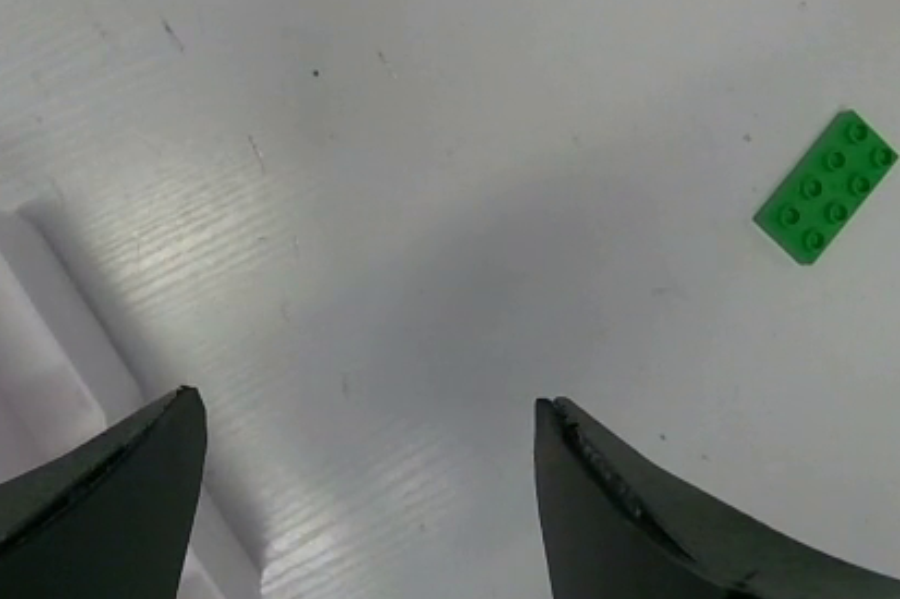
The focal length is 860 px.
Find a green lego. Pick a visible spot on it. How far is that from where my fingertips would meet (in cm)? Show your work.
Where the fingertips would meet: pixel (366, 411), depth ≈ 14.9 cm
Green lego: pixel (811, 205), depth ≈ 37.1 cm
Ahead = object depth - fingertip depth = 37.1 - 14.9 = 22.2 cm
Right of the fingertips ≈ 18.6 cm
Down from the fingertips ≈ -6.3 cm
Distance = sqrt(ahead^2 + right^2 + down^2) = sqrt(22.2^2 + 18.6^2 + (-6.3)^2) = 29.6 cm
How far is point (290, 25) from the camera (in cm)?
34.7
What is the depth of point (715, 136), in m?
0.372
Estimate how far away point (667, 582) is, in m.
0.078
